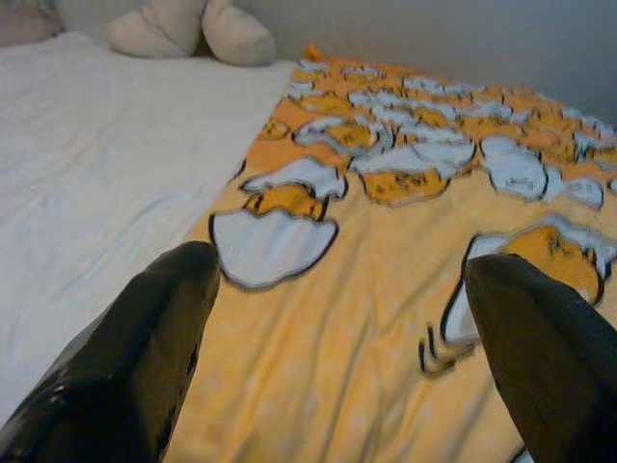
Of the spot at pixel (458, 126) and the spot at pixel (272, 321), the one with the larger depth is the spot at pixel (458, 126).
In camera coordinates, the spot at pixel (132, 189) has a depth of 0.475 metres.
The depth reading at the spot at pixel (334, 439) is 0.249 metres.
